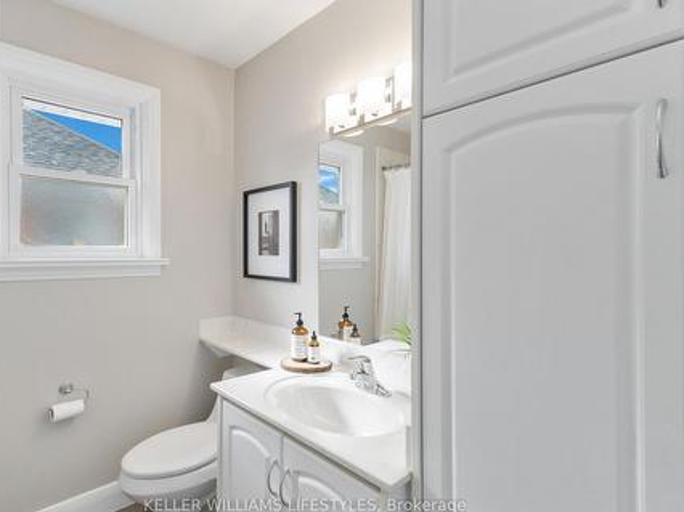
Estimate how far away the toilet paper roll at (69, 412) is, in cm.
181.1
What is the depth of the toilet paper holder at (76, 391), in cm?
186.7
